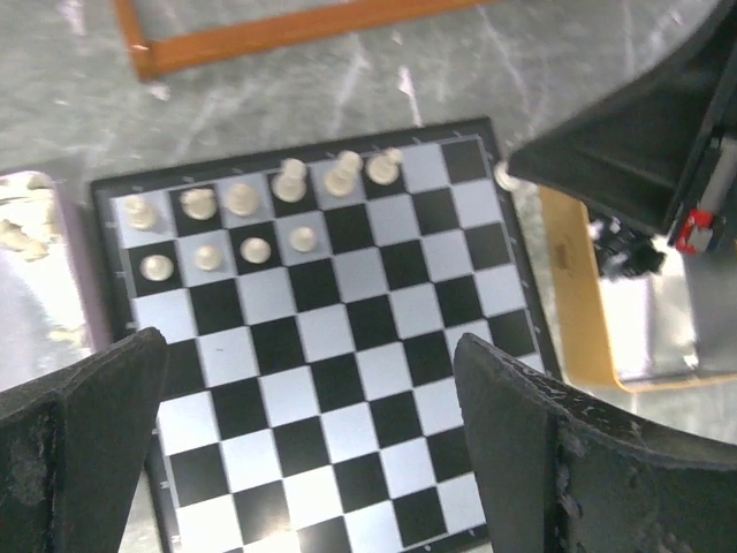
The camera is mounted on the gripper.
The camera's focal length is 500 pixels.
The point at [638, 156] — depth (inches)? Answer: Around 8.5 inches.
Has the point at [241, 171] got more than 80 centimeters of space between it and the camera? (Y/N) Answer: N
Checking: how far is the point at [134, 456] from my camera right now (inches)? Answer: Depth: 4.7 inches.
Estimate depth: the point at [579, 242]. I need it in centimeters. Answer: It's roughly 34.8 centimeters from the lens.
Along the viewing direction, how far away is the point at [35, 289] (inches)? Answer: Looks like 11.5 inches.
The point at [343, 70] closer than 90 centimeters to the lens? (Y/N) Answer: Y
